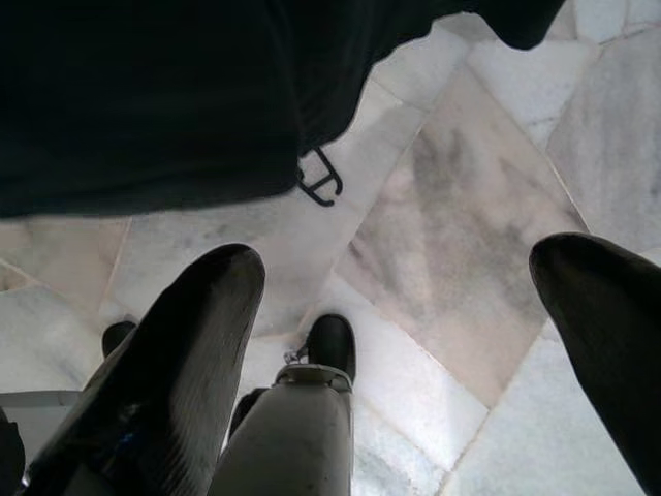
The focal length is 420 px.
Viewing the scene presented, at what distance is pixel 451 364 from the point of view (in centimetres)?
62.2

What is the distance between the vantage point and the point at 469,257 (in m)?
0.624

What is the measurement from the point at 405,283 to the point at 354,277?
7.7 centimetres

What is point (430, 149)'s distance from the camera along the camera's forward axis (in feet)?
2.056

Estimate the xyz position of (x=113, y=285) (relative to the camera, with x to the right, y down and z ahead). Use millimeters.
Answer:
(-332, 62, 635)

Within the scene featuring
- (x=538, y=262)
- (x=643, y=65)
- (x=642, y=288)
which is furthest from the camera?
(x=643, y=65)

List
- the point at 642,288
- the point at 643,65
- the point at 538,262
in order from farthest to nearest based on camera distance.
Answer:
the point at 643,65 > the point at 538,262 > the point at 642,288

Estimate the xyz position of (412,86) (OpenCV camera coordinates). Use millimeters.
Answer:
(125, -241, 628)

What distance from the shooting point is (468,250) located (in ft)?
2.046

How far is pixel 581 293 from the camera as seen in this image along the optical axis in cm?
8.3

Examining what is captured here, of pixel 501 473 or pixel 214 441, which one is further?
pixel 501 473

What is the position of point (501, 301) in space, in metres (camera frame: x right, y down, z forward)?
(0.257, 0.084, 0.621)

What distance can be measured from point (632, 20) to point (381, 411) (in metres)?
0.695

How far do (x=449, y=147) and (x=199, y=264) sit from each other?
0.599m

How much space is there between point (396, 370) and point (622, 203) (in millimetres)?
423

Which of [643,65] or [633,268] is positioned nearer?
[633,268]

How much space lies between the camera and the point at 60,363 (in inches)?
25.19

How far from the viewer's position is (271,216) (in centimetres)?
62.9

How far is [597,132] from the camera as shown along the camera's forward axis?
620 millimetres

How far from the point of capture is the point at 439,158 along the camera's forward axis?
626mm

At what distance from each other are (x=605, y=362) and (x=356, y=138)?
1.906 feet

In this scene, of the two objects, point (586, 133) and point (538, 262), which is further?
point (586, 133)

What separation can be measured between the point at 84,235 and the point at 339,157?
407mm
